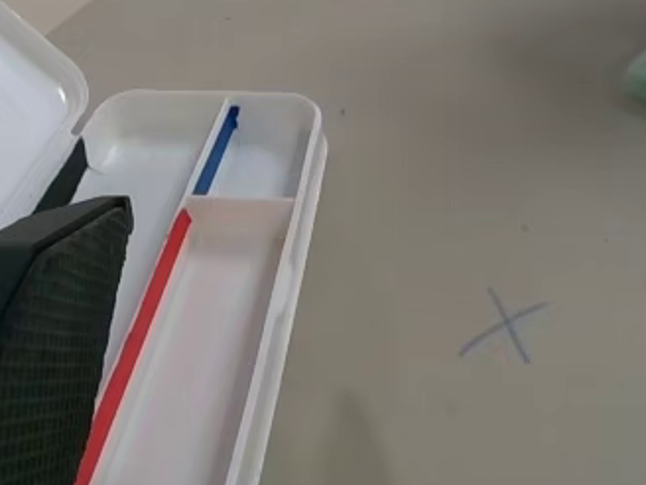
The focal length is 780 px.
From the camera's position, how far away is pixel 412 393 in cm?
19.8

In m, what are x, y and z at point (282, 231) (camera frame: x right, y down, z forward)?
(-0.012, -0.003, 0.230)

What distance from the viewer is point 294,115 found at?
25.6 centimetres

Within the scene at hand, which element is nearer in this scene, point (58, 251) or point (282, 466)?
point (58, 251)

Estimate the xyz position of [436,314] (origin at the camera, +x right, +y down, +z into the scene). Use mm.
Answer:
(31, 19, 215)

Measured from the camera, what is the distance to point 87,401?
87mm

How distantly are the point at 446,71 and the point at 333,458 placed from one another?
17.4 cm

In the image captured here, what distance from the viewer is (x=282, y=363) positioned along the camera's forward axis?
0.19 metres

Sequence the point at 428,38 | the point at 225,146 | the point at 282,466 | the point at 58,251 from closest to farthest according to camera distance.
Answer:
the point at 58,251 → the point at 282,466 → the point at 225,146 → the point at 428,38

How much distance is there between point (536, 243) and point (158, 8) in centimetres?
21.8

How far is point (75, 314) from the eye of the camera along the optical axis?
84 millimetres

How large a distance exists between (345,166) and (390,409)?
0.321 ft

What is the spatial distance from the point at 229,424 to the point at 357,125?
13.0cm

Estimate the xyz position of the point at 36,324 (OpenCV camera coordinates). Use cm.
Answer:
(-2.7, 0.7, 7.4)

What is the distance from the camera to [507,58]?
0.31 m

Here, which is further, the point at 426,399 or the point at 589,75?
the point at 589,75

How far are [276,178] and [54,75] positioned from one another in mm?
74

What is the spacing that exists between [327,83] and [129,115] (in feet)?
0.26

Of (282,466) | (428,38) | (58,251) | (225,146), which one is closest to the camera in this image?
(58,251)

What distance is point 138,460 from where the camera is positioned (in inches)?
7.25

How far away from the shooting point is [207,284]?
0.22 metres

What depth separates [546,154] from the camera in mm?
265

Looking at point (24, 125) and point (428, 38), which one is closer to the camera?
point (24, 125)
